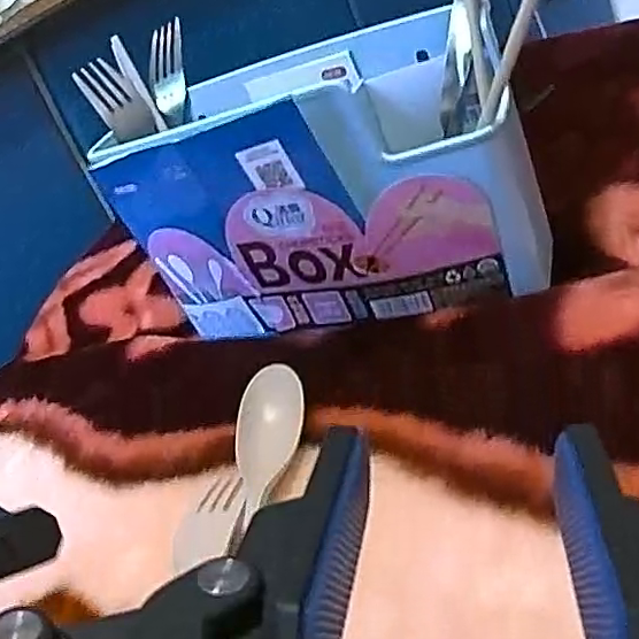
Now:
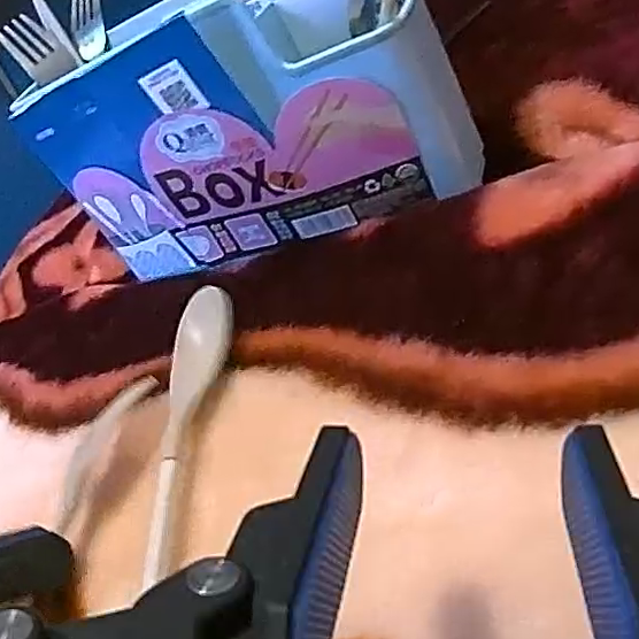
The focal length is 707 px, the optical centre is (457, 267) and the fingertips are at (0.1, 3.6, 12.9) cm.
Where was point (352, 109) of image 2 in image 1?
[444, 205]
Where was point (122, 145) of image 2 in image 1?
[207, 211]
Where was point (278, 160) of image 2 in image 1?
[366, 245]
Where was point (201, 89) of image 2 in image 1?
[299, 170]
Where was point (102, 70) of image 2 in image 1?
[198, 139]
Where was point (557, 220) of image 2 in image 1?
[637, 331]
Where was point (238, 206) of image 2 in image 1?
[318, 282]
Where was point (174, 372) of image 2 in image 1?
[240, 440]
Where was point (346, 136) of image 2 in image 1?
[435, 229]
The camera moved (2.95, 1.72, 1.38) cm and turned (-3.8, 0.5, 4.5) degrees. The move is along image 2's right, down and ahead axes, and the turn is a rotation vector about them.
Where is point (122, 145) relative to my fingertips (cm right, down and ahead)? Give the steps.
Same point in image 1: (207, 211)
Lens distortion: too large to triangulate
Depth ~ 26.5 cm
Right of the camera ~ -13.8 cm
Down from the camera ~ -5.0 cm
From the fingertips = (right, down, depth) - fingertips = (-13.8, -5.0, 26.5) - (0.1, 3.6, 12.9) = (-13.9, -8.6, 13.6) cm
Between the fingers? no
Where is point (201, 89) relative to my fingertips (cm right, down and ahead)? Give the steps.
Same point in image 1: (299, 170)
Lens distortion: too large to triangulate
Depth ~ 24.3 cm
Right of the camera ~ -9.4 cm
Down from the camera ~ -6.6 cm
From the fingertips = (right, down, depth) - fingertips = (-9.4, -6.6, 24.3) - (0.1, 3.6, 12.9) = (-9.5, -10.2, 11.4) cm
Between the fingers? no
